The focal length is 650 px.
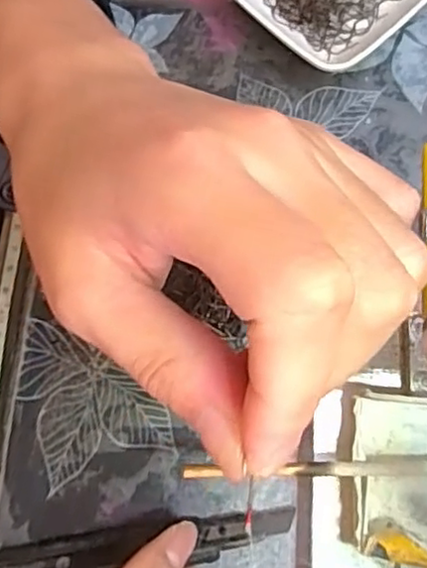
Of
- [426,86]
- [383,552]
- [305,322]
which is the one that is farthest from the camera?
[426,86]

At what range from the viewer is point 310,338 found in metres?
0.116

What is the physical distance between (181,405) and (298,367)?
0.038 metres

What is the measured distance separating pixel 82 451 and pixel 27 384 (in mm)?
39

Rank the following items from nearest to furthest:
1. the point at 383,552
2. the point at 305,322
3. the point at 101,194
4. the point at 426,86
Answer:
the point at 305,322 → the point at 101,194 → the point at 383,552 → the point at 426,86

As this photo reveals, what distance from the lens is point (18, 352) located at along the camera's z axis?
311 mm

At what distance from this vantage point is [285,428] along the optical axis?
0.420 feet

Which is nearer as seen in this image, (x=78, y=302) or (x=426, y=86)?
(x=78, y=302)

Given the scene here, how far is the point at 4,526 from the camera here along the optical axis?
0.301m

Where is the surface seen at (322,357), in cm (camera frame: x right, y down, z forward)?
(2.0, 1.3, 12.0)

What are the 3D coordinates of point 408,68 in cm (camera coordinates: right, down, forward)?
(10.0, -11.0, 31.0)

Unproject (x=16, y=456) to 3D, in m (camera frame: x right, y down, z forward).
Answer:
(-0.082, 0.071, 0.305)

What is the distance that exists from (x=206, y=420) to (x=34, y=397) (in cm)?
18.1

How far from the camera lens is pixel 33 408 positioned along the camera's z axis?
0.307 meters

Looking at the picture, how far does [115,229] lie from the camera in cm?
14.6

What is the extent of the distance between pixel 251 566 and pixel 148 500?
0.050m

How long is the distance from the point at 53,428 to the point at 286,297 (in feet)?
0.708

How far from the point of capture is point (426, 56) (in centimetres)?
30.8

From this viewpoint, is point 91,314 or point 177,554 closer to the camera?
point 91,314

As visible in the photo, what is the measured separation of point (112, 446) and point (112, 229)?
17.4 centimetres

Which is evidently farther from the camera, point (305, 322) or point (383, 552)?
point (383, 552)

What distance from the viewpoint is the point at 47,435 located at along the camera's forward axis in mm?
305

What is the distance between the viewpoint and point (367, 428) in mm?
260
